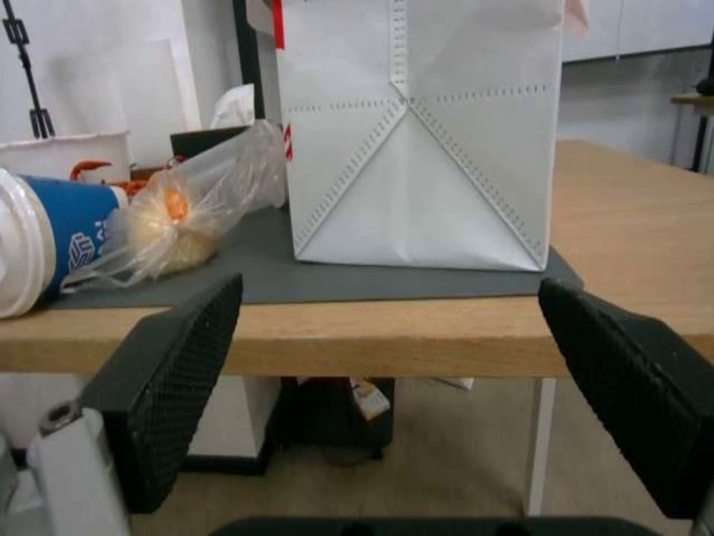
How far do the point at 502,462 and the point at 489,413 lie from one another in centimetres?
17.8

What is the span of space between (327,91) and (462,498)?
98.5 centimetres

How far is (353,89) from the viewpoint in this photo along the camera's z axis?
24.9 cm

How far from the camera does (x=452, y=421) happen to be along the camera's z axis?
1229 mm

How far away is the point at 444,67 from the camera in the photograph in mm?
228

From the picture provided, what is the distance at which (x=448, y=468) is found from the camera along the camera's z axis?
108.3 cm

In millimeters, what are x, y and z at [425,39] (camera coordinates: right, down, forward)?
(43, -111, 228)

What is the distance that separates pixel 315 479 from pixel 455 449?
0.441m

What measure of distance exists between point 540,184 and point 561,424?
1168 millimetres

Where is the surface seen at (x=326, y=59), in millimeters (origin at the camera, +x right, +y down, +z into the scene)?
(-22, -111, 250)

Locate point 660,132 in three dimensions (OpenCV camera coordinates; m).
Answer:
(2.134, -0.748, 2.509)

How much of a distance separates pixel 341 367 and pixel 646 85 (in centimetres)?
316.6

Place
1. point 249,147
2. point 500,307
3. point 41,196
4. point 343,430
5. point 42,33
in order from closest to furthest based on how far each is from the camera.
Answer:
point 500,307 < point 41,196 < point 249,147 < point 42,33 < point 343,430

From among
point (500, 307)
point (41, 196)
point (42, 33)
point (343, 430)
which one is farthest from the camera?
point (343, 430)

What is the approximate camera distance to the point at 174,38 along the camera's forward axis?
78.8 cm

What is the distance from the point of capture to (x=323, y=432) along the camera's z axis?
1.135 metres

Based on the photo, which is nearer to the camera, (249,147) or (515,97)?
(515,97)

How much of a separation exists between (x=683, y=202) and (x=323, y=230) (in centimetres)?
31.4

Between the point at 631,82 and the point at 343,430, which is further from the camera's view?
the point at 631,82

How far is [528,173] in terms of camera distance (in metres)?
0.226

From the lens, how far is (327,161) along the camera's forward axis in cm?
26.7

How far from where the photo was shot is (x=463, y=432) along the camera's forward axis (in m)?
1.183

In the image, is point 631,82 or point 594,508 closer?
point 594,508
